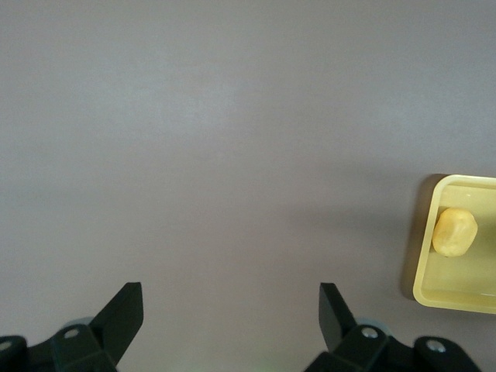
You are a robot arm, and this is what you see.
State which way the potato must move sideways for it to be horizontally centred in the photo. left
camera frame: the location of the tray seen at 425,264 relative to the potato seen at 454,232, as left/right, up/down, forward/back distances? (in m) No need to be exact. Use signs: + is left and up and forward. [0.03, -0.07, 0.04]
